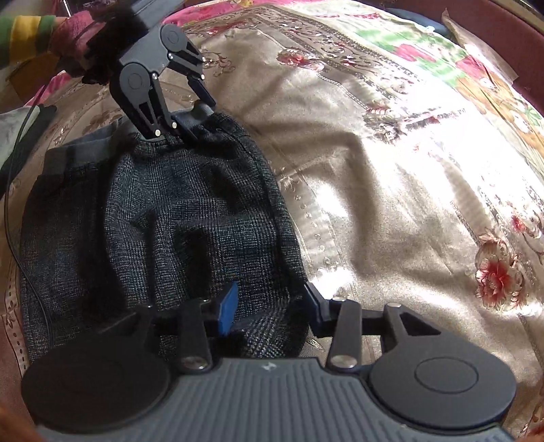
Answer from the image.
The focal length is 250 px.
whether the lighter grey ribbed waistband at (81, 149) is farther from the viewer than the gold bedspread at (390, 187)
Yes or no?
Yes

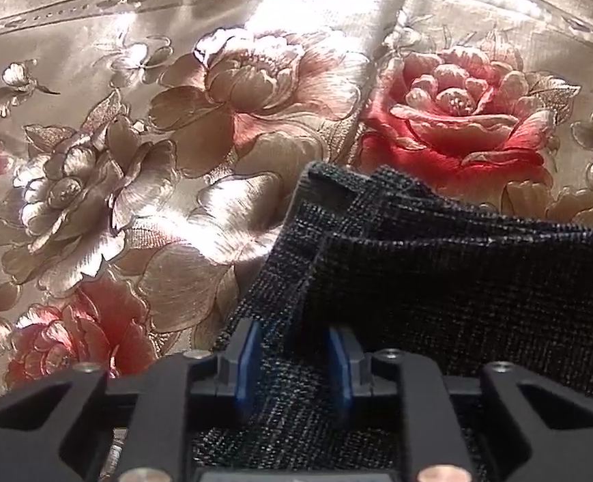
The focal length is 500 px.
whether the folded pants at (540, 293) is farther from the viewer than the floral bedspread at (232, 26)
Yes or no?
No

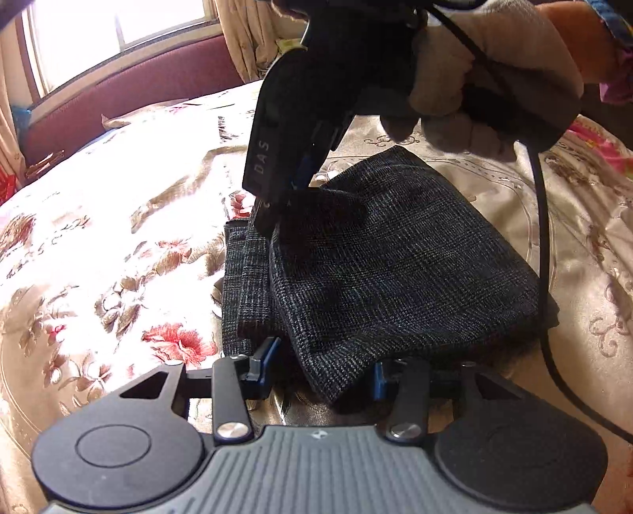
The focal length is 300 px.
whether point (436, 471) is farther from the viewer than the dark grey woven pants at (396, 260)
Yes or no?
No

